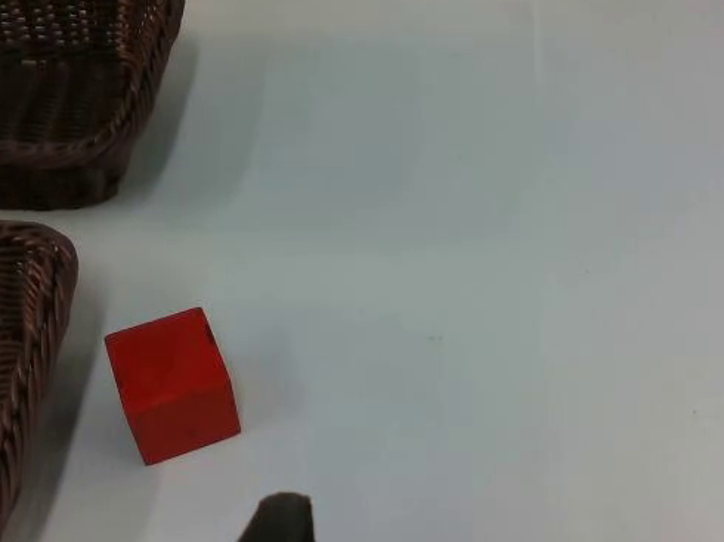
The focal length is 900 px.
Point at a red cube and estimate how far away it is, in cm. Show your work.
Location: (173, 384)
Opposite edges: (152, 321), (195, 450)
Size in pixels = sqrt((195 - 152)^2 + (450 - 321)^2) = 136 px
Physical size: about 6.7 cm
Depth = focal length * physical size / size in pixels = 900 * 6.7 / 136 = 44.3 cm
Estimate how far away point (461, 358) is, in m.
0.47
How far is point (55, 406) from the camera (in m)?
0.46
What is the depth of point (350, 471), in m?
0.43
